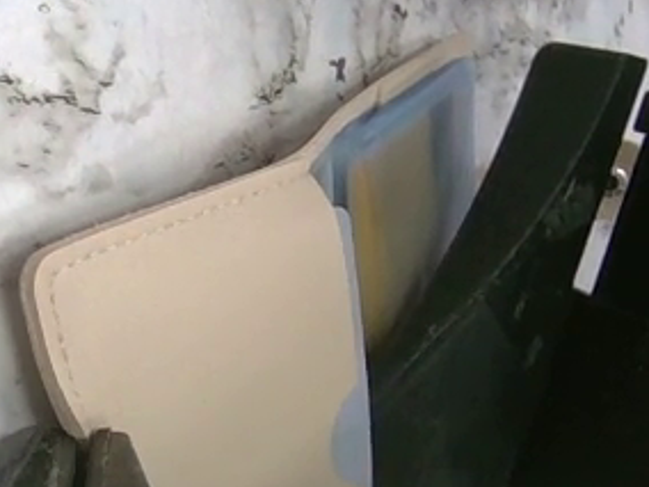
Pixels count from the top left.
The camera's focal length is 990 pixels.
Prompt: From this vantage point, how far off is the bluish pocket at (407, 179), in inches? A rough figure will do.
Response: That's 9 inches.

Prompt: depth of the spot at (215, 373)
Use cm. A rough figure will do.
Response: It's about 16 centimetres away.

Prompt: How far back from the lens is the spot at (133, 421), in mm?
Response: Close to 147 millimetres.

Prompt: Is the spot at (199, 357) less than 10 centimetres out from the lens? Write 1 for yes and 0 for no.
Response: 0

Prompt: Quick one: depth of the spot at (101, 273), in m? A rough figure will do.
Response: Looks like 0.14 metres.

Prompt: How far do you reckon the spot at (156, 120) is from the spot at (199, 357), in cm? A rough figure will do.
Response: 4 centimetres or so.

